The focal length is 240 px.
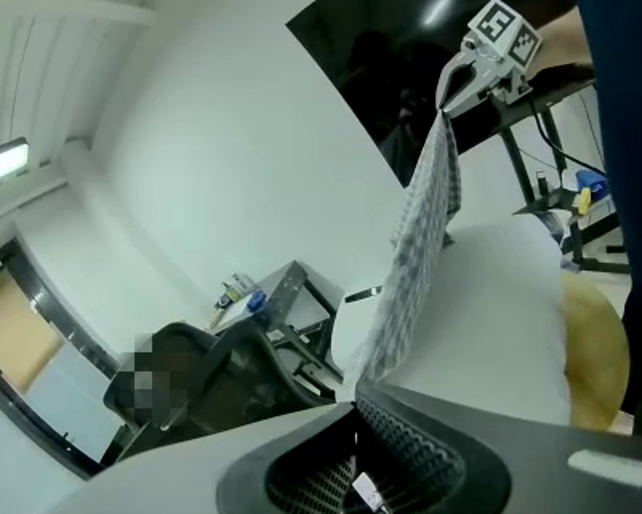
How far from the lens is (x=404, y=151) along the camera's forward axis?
0.76 metres

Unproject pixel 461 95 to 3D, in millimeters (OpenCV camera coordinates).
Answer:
(208, -255, 297)

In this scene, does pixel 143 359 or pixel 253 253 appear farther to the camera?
pixel 253 253

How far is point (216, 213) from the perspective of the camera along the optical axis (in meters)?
1.64

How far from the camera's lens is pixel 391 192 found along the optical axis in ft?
4.12

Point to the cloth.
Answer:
(415,228)

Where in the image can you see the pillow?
[485, 309]

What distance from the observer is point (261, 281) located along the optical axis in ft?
6.00

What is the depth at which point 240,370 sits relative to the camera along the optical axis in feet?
1.82

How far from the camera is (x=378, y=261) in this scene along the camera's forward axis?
1489 millimetres

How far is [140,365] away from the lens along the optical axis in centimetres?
44.1

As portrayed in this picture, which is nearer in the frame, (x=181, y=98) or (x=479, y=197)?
(x=479, y=197)

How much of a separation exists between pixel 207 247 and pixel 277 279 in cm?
71.4

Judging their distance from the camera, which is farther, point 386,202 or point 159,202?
point 159,202

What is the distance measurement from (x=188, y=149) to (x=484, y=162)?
1.76m

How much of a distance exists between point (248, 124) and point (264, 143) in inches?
5.75

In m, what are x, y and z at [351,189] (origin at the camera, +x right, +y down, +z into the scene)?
(0.164, -0.375, 1.311)

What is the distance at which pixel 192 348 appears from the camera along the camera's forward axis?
546mm

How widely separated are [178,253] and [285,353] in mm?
1482
